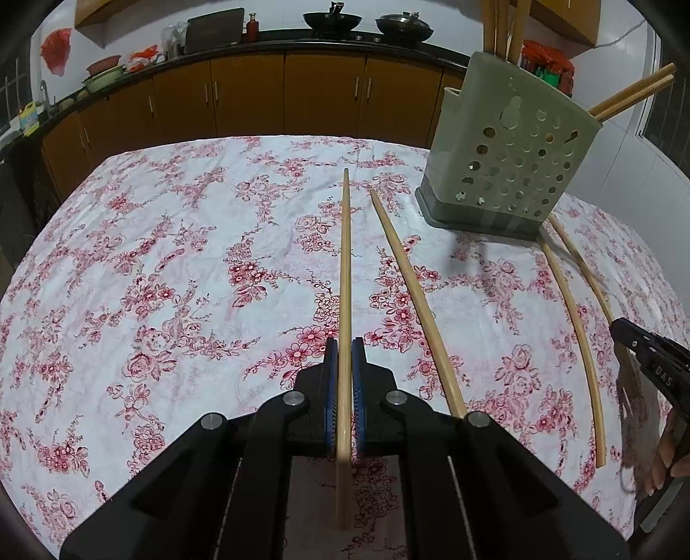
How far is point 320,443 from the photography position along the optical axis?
65mm

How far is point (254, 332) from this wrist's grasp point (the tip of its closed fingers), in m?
0.047

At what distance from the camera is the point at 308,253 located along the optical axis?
17.0 cm

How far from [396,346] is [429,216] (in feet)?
0.395

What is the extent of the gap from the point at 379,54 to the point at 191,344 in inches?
52.38

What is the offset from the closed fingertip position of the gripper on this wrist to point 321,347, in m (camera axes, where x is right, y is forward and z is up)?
(-0.011, 0.000, 0.001)

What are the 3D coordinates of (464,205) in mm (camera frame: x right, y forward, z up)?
(96, 191, 59)

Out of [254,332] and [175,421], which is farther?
[254,332]

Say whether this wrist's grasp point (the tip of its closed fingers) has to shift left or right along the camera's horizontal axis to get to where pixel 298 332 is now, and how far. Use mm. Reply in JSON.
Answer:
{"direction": "left", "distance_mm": 23}

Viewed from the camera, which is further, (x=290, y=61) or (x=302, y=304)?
(x=290, y=61)

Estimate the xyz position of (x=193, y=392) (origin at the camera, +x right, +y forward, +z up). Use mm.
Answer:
(-73, 106, -55)

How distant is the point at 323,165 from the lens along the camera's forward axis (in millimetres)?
249

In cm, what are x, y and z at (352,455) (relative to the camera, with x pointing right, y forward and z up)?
(0.4, 9.8, -7.7)

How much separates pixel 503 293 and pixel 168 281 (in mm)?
228

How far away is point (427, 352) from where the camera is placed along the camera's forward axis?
134mm

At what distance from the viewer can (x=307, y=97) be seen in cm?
105.2

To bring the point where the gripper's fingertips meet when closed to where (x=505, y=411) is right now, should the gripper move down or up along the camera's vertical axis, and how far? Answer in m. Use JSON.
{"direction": "down", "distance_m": 0.037}

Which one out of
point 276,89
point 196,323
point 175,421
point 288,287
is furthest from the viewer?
point 276,89

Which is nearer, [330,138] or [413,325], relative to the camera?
[413,325]

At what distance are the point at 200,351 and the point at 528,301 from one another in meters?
0.217

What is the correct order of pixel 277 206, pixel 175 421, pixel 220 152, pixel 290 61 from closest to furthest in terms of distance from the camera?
pixel 175 421 → pixel 277 206 → pixel 220 152 → pixel 290 61

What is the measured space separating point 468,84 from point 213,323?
0.210m

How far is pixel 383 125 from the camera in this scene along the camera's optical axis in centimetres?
117.9

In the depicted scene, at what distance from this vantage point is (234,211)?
0.191 m

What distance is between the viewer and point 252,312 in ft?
0.454

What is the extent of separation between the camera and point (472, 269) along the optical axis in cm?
17.7

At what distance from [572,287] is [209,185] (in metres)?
0.353
